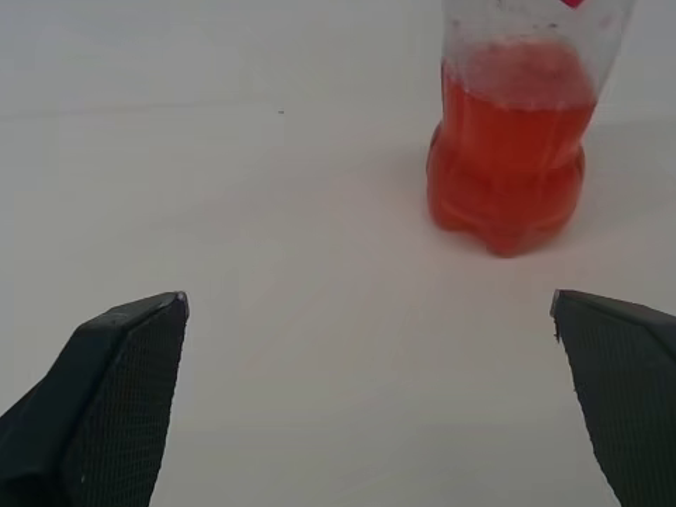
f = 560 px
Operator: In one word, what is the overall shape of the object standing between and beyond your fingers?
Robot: Cylindrical
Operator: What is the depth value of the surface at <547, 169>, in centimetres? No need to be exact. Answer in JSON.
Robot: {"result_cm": 20}
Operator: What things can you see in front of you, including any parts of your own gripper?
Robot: A bottle, a white surface, two gripper fingers
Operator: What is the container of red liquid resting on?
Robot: A plain white surface
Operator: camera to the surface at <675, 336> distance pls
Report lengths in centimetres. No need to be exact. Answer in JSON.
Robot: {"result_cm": 7}
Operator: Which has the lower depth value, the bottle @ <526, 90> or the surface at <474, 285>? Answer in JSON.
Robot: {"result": "bottle @ <526, 90>"}
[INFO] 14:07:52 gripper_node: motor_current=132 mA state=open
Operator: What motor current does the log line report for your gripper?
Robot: The log line reports a motor current of 132 mA.
